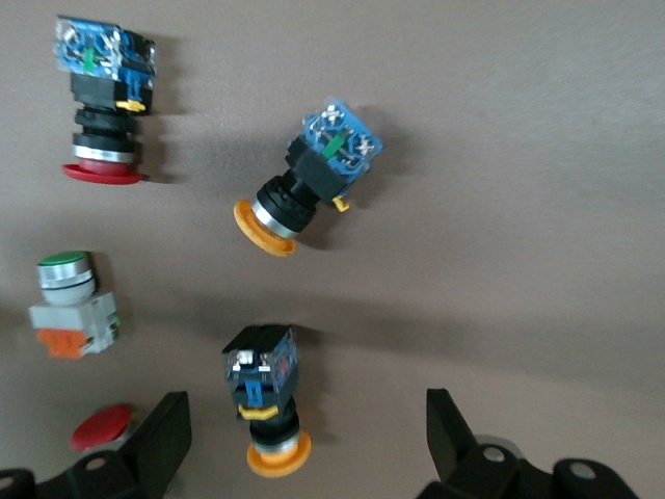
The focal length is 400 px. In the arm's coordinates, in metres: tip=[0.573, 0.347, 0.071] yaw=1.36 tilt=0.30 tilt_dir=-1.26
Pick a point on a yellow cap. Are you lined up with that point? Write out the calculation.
Yellow cap: pixel (281, 246)
Going straight down, the gripper lands at: (347, 322)
Error right in the image ≈ -0.028 m
Error up in the image ≈ 0.050 m
Image right, in the arm's axes = (cos(yaw), sin(yaw)) = (cos(1.36), sin(1.36)) = (0.209, 0.978)
Image up, in the arm's axes = (-sin(yaw), cos(yaw)) = (-0.978, 0.209)
Move = error right × image right + error up × image up = -0.028 × (0.209, 0.978) + 0.050 × (-0.978, 0.209) = (-0.055, -0.017) m
New position = tip + move = (0.573, 0.347) + (-0.055, -0.017) = (0.518, 0.330) m
Distance to move = √((-0.055)² + (-0.017)²) = 0.058 m
Lined up (within 0.02 m)? 0.058 ≥ 0.02, so no
